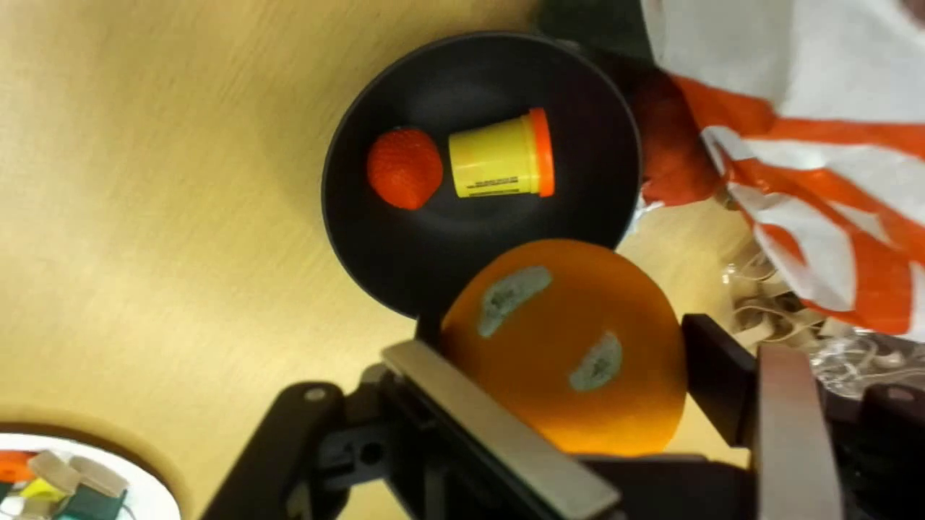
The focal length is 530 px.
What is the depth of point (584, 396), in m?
0.13
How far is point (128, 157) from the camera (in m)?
0.31
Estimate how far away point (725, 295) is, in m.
0.43
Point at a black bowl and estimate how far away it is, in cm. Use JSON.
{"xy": [462, 260], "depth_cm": 34.7}
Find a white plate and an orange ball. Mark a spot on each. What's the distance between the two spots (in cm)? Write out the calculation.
White plate: pixel (147, 499), depth ≈ 47.0 cm
Orange ball: pixel (564, 347), depth ≈ 13.6 cm
Offset across the image ≈ 36.0 cm
Depth offset = 47.0 − 13.6 = 33.4 cm
Straight-line distance = √(offset across the image² + depth offset²) = √(36.0² + 33.4²) = 49.1 cm
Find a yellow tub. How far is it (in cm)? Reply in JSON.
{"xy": [496, 157], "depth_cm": 29.5}
